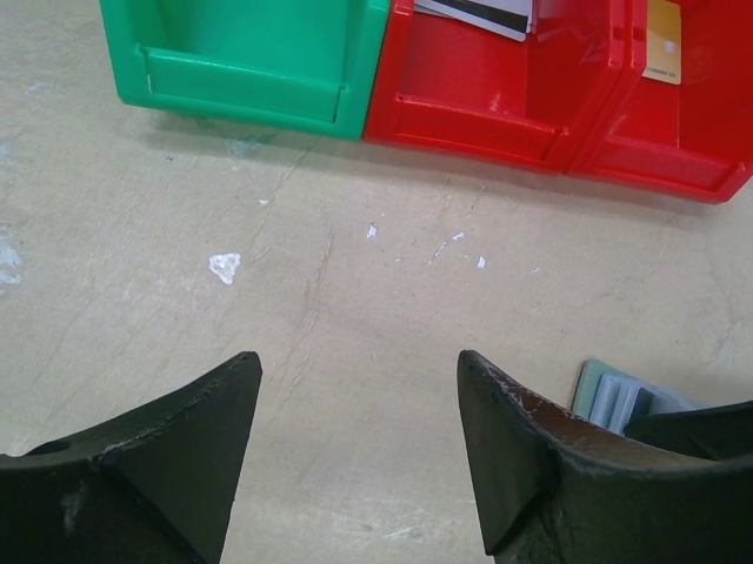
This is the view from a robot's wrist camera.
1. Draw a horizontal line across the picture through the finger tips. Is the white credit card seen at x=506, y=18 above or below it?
above
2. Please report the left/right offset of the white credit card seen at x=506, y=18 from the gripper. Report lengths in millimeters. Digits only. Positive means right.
91
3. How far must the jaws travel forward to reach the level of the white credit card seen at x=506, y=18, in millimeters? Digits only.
247
